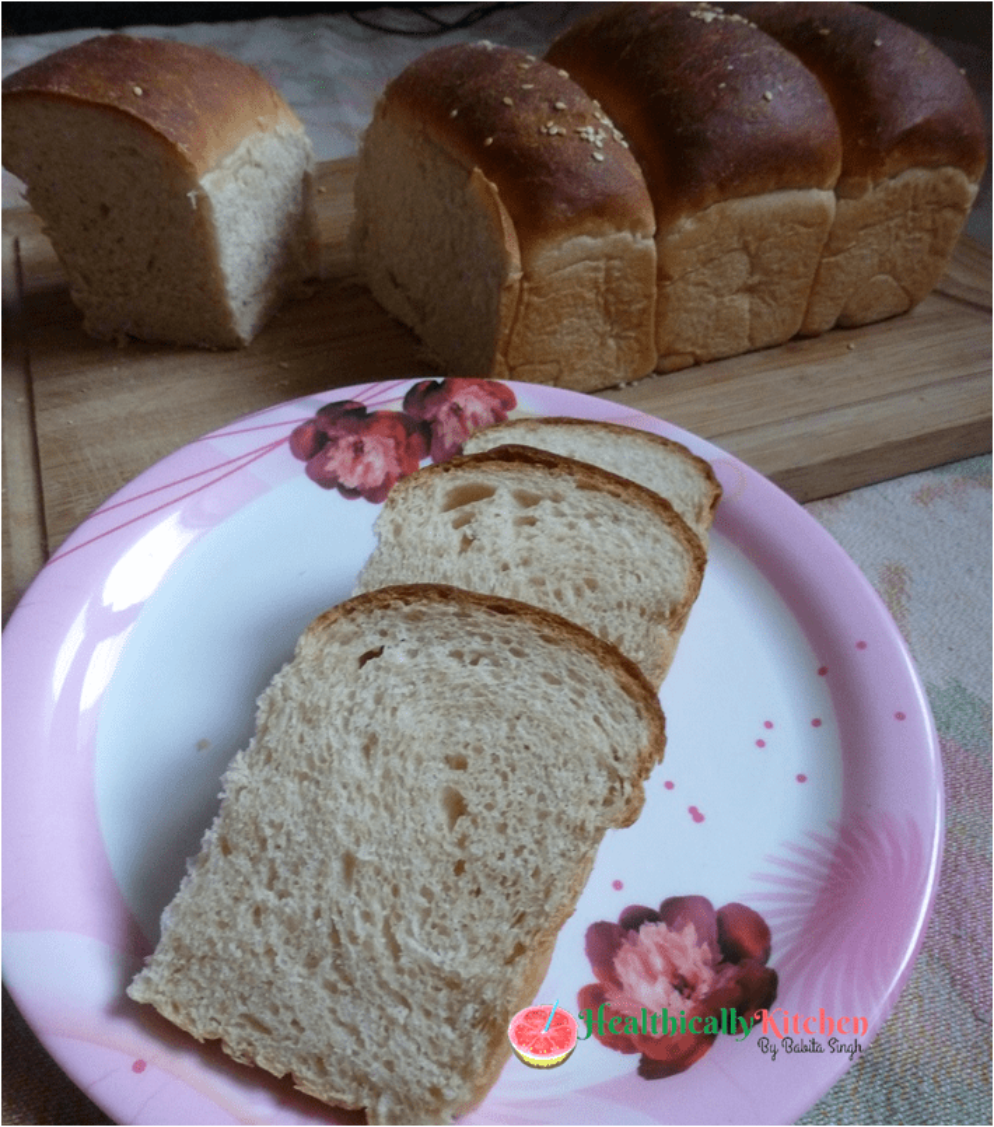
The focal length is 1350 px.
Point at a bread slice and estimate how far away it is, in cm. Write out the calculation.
Pixel: (405, 847)
Endpoints: (262, 1066), (552, 616)
Size in the image = sqrt((552 - 262)^2 + (1066 - 616)^2) = 535 px
Physical size ≈ 11.5 cm
Depth = focal length * physical size / size in the image = 1350 * 11.5 / 535 = 29.0 cm
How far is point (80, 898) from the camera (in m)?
0.300
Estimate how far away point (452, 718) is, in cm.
30.4
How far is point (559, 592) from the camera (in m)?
0.341
